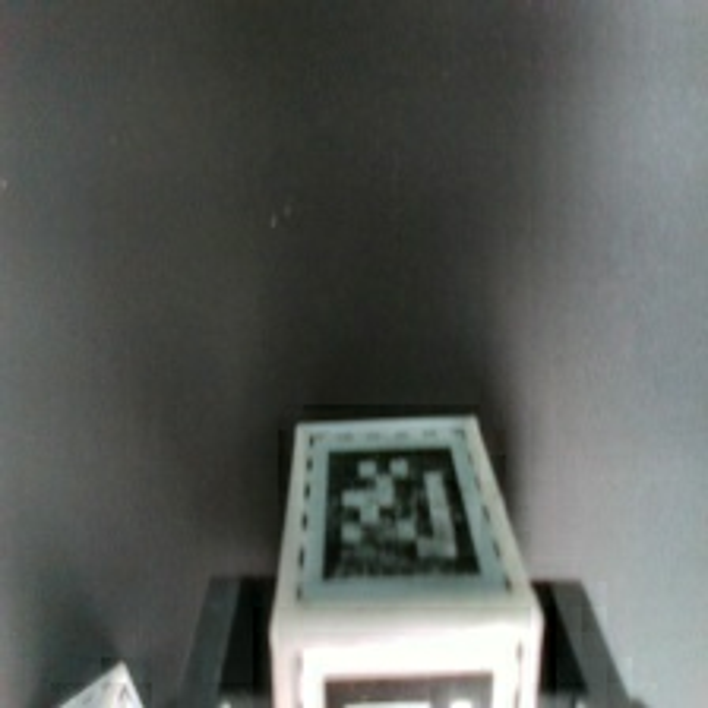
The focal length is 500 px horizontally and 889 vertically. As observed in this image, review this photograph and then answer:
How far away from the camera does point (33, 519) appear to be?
9.1 centimetres

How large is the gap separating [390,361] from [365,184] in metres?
0.017

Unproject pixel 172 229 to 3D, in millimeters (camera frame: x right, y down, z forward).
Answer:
(-30, -11, 81)

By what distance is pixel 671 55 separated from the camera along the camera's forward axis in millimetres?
75

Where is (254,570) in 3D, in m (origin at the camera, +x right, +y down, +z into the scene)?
(-0.019, 0.023, 0.092)

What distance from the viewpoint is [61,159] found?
79mm

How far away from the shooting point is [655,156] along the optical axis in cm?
7.7

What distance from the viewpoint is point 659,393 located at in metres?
0.084

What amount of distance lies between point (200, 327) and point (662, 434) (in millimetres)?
79

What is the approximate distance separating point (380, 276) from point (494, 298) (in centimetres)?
1.9

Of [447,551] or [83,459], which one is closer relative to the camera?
[447,551]

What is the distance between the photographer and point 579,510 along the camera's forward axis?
89mm

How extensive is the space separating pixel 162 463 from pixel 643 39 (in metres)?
0.087

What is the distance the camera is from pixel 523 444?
87 millimetres

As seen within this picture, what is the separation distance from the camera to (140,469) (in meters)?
0.089

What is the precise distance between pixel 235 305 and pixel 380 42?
33 mm

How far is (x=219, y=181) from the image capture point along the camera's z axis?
7.9cm

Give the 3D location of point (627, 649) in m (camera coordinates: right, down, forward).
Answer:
(0.050, 0.032, 0.094)

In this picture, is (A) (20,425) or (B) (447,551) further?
(A) (20,425)
